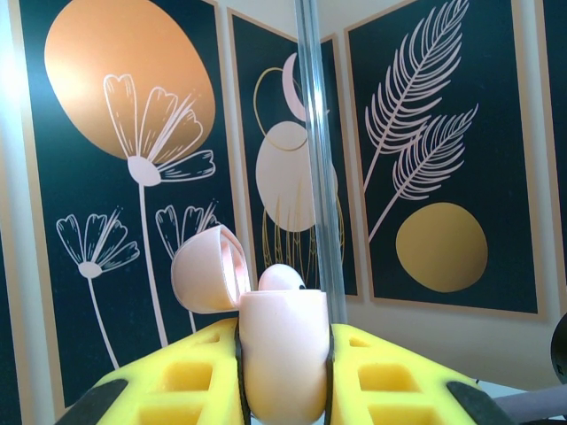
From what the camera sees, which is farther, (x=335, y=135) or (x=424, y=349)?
(x=335, y=135)

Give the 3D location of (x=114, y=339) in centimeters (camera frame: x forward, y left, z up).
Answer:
(48.0, 23.1, -17.3)

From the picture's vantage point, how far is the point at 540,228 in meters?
0.590

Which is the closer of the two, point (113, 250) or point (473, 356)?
point (113, 250)

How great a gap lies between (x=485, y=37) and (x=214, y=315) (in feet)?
2.255

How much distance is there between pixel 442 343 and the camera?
70.6 cm

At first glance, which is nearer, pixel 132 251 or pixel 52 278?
pixel 52 278

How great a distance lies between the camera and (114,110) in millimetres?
500

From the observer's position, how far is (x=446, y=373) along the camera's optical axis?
6.7 cm

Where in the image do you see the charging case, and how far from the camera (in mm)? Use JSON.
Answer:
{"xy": [283, 355], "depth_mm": 74}

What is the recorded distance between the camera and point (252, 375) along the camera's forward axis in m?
0.073

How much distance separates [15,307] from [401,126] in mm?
711

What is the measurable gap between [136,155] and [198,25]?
0.277 metres

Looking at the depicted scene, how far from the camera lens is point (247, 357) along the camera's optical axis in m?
0.076

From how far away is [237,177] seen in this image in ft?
2.202

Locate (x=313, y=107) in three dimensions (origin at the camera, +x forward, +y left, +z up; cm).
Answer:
(84.2, -7.5, 25.7)

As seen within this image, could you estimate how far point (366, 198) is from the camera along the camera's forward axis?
2.616 feet

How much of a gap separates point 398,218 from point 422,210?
54 mm
